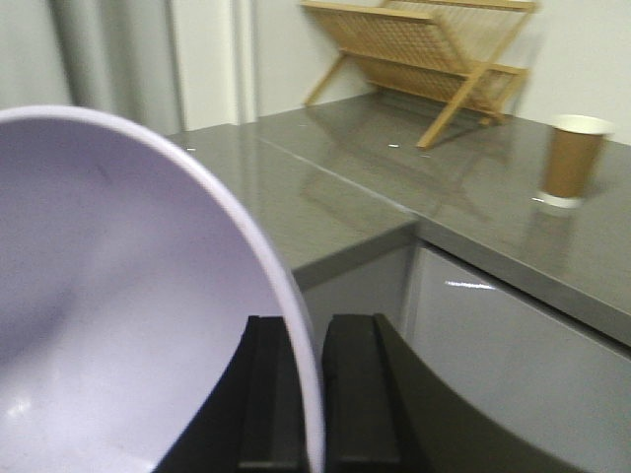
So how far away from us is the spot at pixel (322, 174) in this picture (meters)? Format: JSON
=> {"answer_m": 0.945}
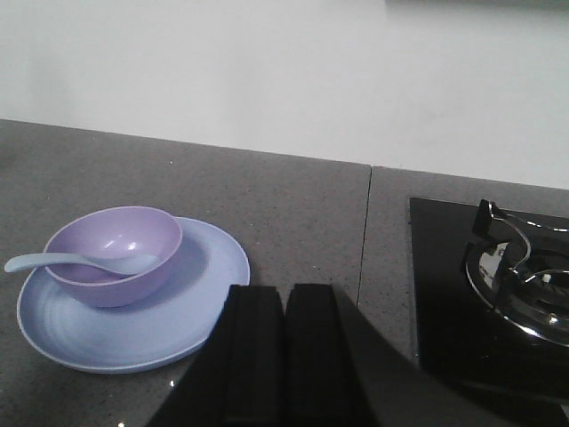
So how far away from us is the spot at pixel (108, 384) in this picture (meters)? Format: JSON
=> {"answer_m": 0.380}
